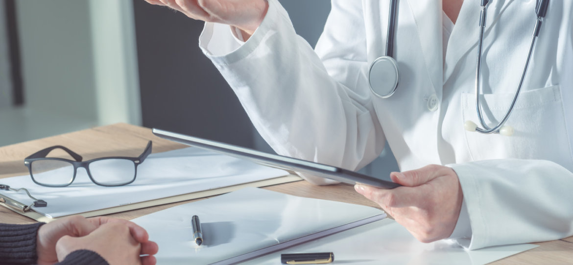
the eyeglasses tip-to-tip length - 14.2 centimetres
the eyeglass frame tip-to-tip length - 14.0 centimetres
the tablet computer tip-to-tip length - 21.1 centimetres
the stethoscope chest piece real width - 4.7 centimetres
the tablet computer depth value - 69.6 centimetres
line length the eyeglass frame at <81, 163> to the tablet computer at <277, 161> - 35.9 centimetres
